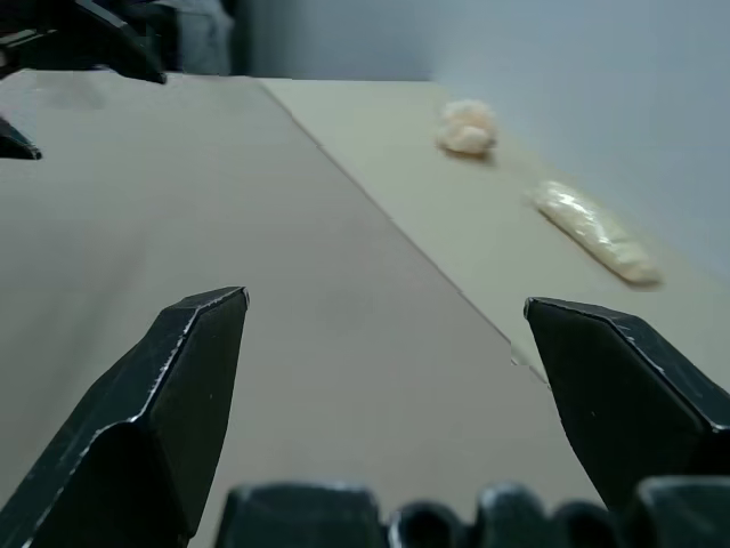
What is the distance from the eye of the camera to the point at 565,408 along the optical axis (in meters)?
0.087

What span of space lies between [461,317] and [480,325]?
0.059 ft

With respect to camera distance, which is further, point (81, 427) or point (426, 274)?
point (426, 274)

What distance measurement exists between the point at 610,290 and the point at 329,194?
329 mm

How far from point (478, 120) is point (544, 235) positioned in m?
0.216

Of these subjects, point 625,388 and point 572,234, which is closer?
point 625,388

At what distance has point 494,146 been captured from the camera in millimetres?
751

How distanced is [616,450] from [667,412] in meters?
0.014

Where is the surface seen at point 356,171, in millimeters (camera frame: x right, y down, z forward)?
(-5, -125, 561)

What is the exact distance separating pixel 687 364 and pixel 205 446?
0.074 m

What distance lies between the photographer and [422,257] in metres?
0.457

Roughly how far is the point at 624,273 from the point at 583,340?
51.8cm

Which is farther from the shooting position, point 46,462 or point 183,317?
point 183,317

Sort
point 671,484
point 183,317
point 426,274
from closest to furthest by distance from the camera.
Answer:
point 671,484 < point 183,317 < point 426,274

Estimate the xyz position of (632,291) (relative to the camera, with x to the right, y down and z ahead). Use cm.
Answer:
(30.6, 2.2, 50.3)

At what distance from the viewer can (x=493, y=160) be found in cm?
70.2

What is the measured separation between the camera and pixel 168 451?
0.196 feet

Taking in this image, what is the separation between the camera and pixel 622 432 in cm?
7.0

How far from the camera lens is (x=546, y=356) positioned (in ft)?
0.306

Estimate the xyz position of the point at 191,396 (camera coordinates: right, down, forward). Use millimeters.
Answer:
(-26, 19, 67)

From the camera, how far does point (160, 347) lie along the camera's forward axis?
6.6 centimetres

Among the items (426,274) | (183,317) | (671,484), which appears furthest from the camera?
(426,274)

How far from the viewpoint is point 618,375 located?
70 millimetres
